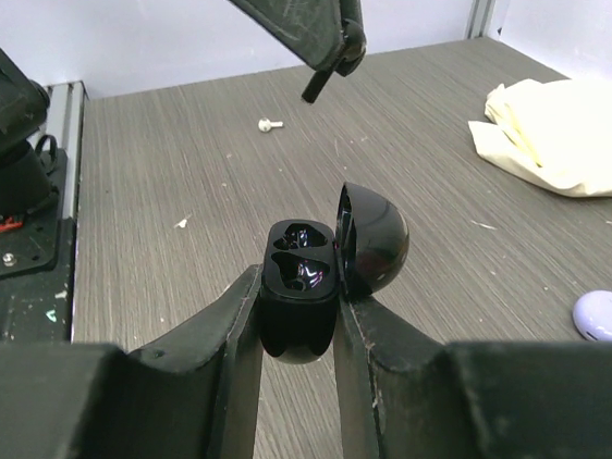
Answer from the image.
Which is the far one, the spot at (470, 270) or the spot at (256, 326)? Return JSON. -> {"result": "spot at (470, 270)"}
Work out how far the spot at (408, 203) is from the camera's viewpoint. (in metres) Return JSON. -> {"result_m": 0.435}
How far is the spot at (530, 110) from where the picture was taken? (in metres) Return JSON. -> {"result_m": 0.470}
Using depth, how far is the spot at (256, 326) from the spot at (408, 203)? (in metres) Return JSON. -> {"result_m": 0.345}
